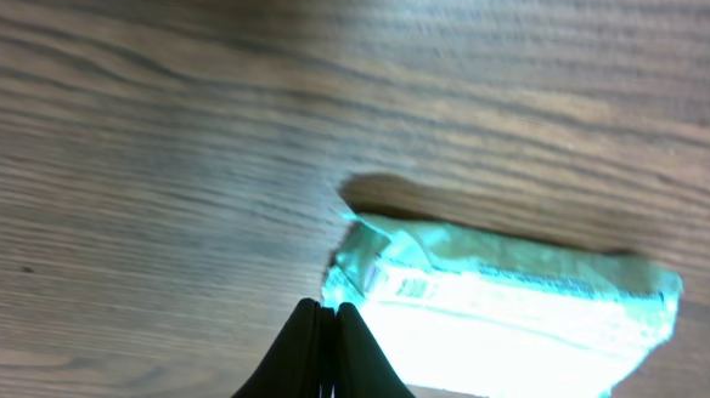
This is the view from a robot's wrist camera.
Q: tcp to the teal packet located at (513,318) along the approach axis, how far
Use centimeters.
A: 3.1 centimeters
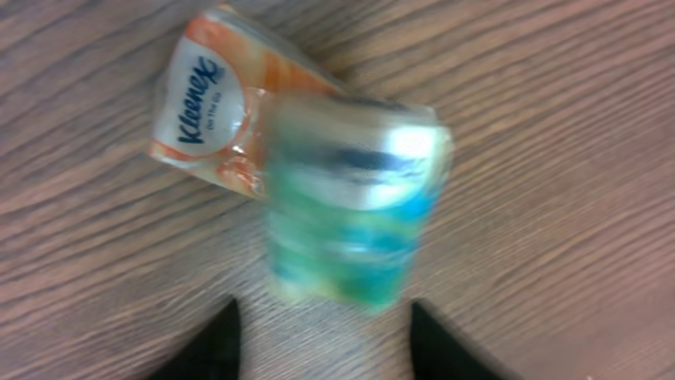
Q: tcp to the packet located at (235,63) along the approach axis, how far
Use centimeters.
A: 4.0 centimeters
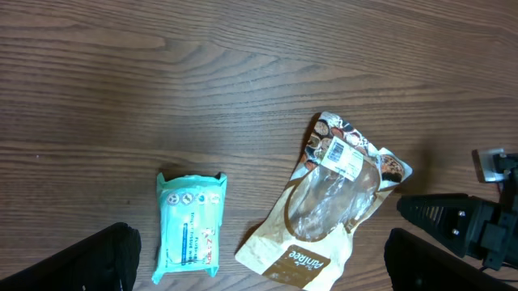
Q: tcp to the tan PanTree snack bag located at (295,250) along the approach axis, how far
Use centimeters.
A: 16.8 centimeters
